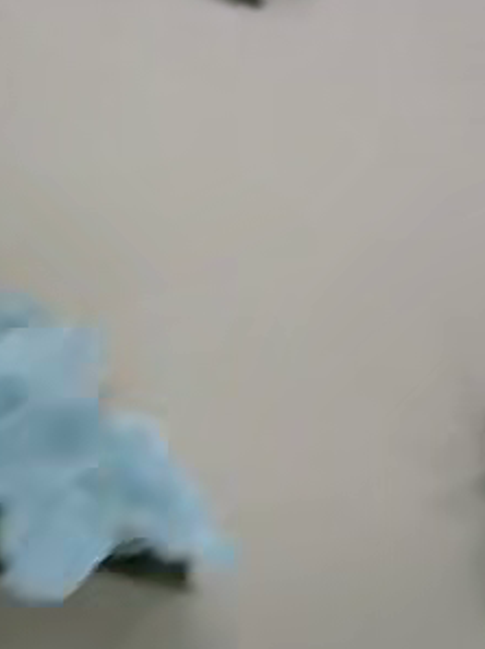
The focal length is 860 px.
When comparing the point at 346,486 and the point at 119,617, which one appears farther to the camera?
the point at 346,486

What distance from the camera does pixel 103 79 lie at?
461 mm

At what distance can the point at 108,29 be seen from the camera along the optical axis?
0.476m

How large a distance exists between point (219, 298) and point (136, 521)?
0.692ft

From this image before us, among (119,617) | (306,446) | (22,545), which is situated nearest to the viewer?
(22,545)

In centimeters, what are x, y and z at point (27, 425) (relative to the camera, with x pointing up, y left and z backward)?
(-2.8, 6.0, -23.7)

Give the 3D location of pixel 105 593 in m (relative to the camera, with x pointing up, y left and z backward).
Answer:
(-0.116, 0.059, -0.358)

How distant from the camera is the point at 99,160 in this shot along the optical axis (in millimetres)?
441

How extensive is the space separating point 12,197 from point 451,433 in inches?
10.76

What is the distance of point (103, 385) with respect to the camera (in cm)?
39.4

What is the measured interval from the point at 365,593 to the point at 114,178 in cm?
24.6

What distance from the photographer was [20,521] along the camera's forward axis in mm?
230

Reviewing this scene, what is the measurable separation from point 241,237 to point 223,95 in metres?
0.091

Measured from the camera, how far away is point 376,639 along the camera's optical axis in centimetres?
41.8

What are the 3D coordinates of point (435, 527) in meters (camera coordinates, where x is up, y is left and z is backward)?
(-0.111, -0.105, -0.463)

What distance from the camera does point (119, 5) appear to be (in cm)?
48.6

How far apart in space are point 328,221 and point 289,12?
0.147 m

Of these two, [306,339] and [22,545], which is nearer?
[22,545]

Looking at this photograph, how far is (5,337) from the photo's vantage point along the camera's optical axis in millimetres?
269

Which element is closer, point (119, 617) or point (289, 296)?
point (119, 617)

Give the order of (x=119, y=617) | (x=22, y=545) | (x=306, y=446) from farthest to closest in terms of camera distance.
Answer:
(x=306, y=446) → (x=119, y=617) → (x=22, y=545)

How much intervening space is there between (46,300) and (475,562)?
27.0cm

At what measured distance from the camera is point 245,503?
16.12 inches
